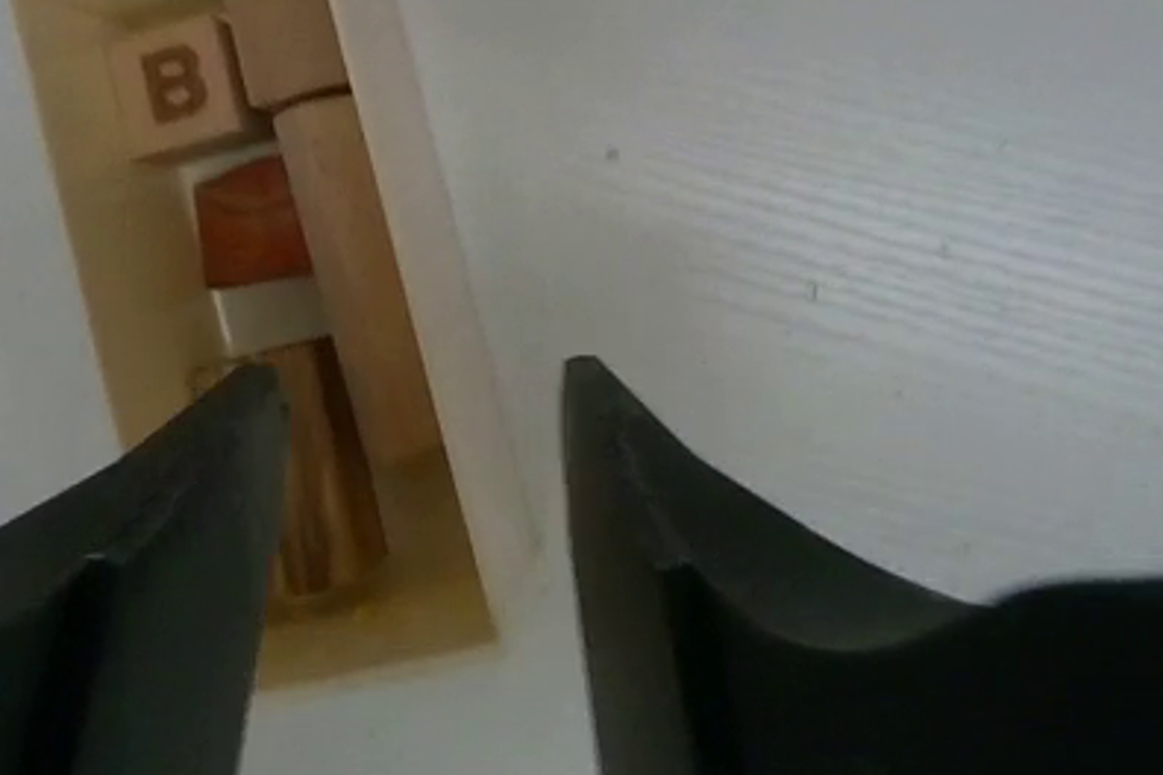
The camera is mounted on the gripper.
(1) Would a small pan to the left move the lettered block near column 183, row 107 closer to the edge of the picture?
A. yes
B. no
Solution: B.
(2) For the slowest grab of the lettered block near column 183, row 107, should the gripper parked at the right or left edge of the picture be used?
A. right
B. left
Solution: A.
